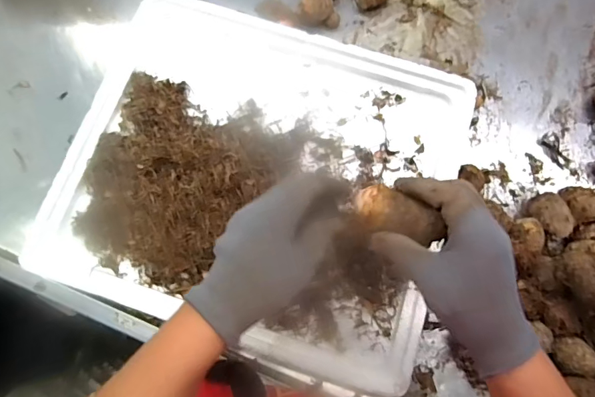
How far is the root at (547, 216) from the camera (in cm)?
51.8
